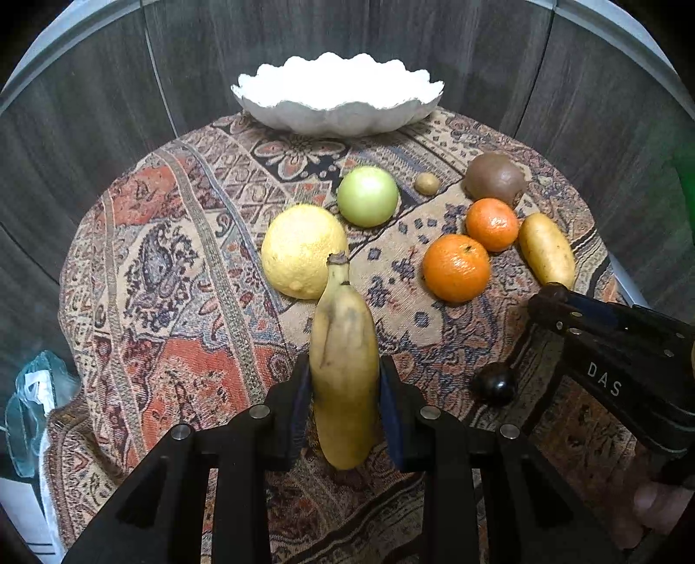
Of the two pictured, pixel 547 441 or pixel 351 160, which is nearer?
pixel 547 441

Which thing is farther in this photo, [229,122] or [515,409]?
[229,122]

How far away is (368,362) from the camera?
0.10 meters

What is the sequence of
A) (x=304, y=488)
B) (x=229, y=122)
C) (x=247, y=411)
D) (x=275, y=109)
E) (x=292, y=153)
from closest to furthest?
(x=247, y=411) → (x=304, y=488) → (x=275, y=109) → (x=292, y=153) → (x=229, y=122)

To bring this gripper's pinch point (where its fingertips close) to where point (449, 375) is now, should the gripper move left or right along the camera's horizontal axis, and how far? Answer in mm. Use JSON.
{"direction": "right", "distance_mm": 65}

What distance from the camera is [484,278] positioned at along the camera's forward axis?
157 mm

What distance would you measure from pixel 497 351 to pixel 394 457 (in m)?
0.13

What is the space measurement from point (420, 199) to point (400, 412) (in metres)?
0.20

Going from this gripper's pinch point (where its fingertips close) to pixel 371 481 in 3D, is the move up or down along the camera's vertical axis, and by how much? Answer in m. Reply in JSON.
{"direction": "down", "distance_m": 0.066}

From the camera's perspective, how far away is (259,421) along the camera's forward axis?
0.231 feet

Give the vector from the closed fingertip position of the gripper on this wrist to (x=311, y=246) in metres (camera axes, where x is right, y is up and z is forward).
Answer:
(-0.018, 0.061, 0.014)

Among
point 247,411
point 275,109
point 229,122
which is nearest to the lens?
point 247,411

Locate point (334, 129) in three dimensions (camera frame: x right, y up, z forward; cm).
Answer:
(-1.0, 17.6, 24.6)

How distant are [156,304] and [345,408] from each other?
6.37 inches

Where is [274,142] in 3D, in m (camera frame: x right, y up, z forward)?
(-0.084, 0.184, 0.279)

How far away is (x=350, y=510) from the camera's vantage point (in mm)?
110

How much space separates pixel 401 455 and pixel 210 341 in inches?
5.45

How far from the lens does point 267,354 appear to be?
0.506 ft

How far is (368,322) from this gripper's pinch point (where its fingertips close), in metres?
0.03

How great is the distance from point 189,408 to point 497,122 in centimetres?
54.8

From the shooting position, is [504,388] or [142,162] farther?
[142,162]

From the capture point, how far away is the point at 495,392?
0.13 meters

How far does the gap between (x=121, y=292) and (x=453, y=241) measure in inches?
10.34

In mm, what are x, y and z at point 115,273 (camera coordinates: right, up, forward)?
(-211, 19, 180)

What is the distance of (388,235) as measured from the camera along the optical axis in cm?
20.7

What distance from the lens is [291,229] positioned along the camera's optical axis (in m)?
0.15

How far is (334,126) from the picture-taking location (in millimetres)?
240
